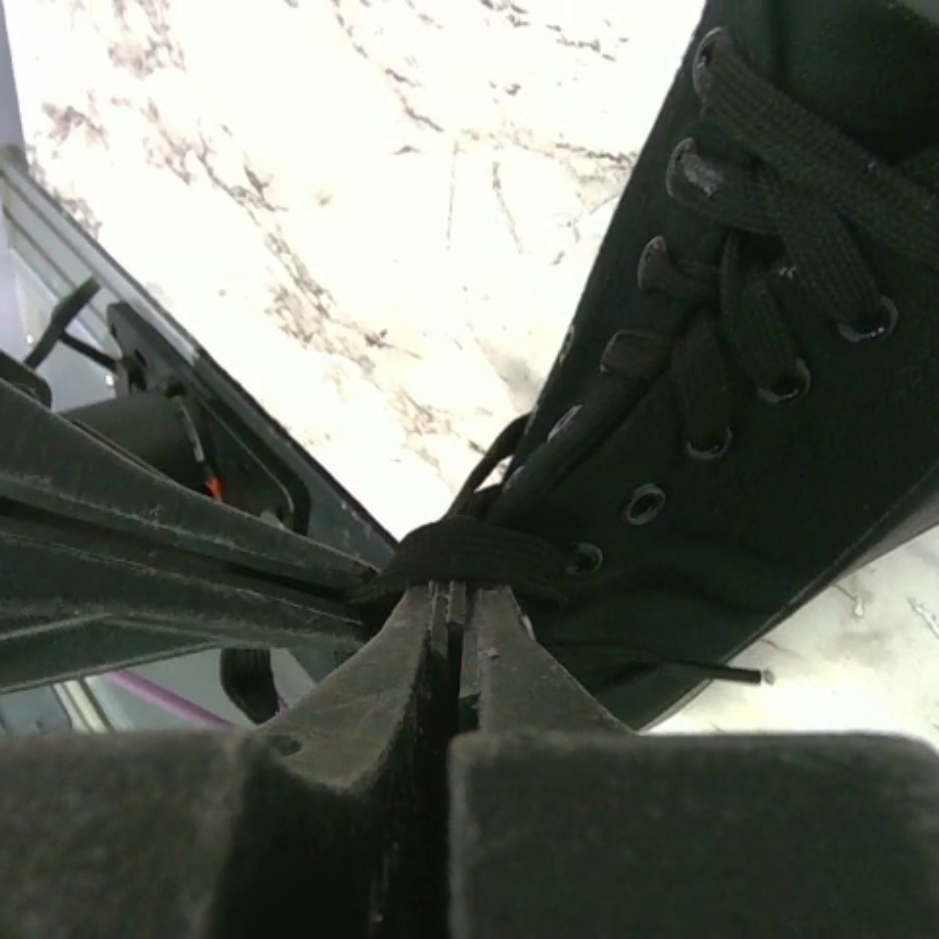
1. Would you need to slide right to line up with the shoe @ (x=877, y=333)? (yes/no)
yes
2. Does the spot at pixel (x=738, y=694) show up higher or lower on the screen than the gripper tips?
lower
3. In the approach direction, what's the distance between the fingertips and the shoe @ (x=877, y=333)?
0.6 in
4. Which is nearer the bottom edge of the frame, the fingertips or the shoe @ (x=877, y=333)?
the fingertips
